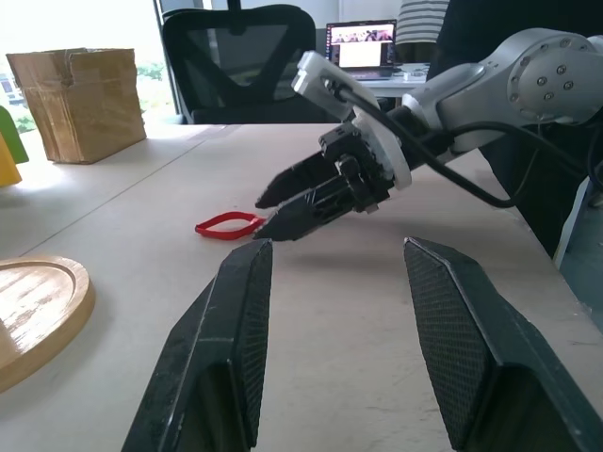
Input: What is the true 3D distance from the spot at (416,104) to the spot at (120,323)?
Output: About 23.2 centimetres.
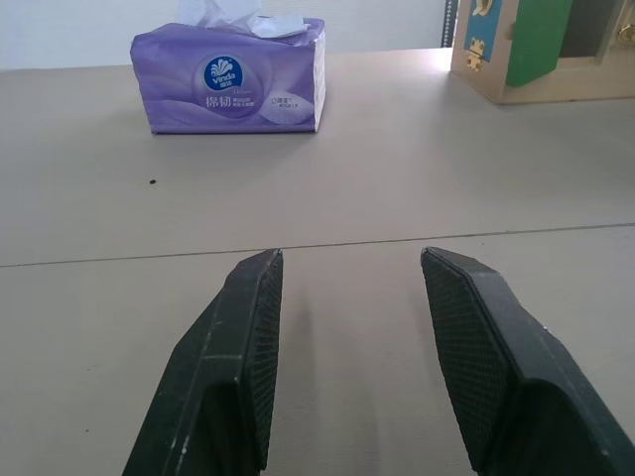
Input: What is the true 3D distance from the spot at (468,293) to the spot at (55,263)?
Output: About 16.5 centimetres.
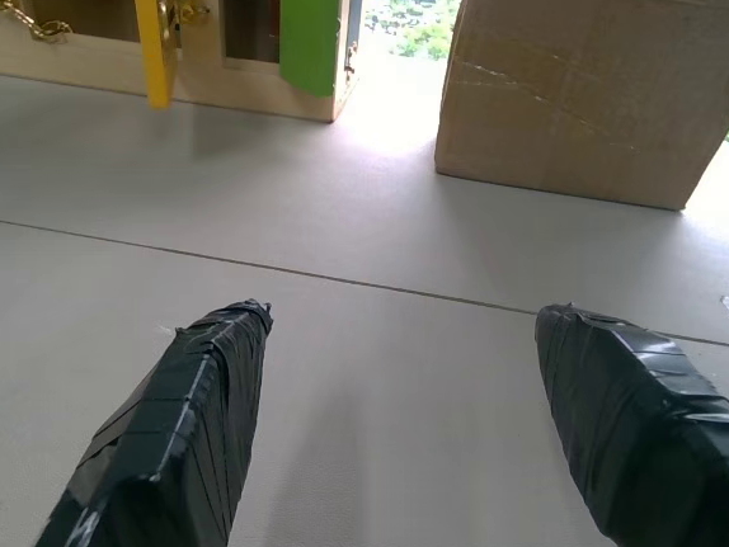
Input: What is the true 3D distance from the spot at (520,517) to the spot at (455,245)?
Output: About 14.3 centimetres.
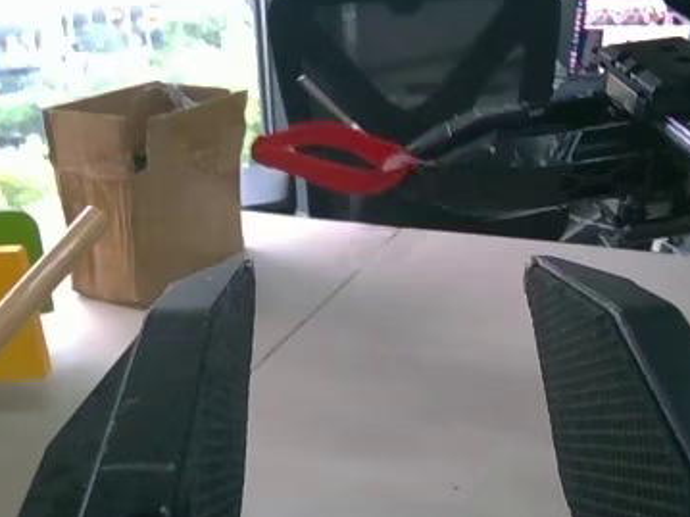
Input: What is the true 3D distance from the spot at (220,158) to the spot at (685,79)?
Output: About 39.7 centimetres.
